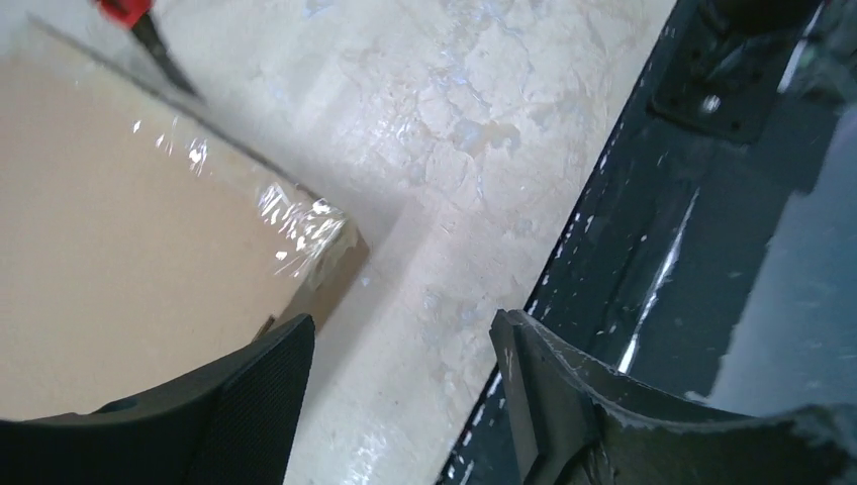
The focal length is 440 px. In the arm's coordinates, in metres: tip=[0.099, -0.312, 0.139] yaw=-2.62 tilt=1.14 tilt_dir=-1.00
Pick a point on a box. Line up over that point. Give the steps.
Box: pixel (168, 245)
Where the gripper would land: (441, 344)
Offset right in the image ≈ -0.142 m
Offset up in the image ≈ 0.047 m
Image right, in the arm's axes = (cos(yaw), sin(yaw)) = (cos(-2.62), sin(-2.62)) = (-0.867, -0.498)
Image up, in the arm's axes = (-sin(yaw), cos(yaw)) = (0.498, -0.867)
Move = offset right · image right + offset up · image up = -0.142 · (-0.867, -0.498) + 0.047 · (0.498, -0.867) = (0.147, 0.030) m
New position = tip + move = (0.099, -0.312) + (0.147, 0.030) = (0.246, -0.282) m
Distance to move = √(0.147² + 0.030²) = 0.150 m
Lined up to begin with (within 0.02 m)? 0.150 ≥ 0.02, so no
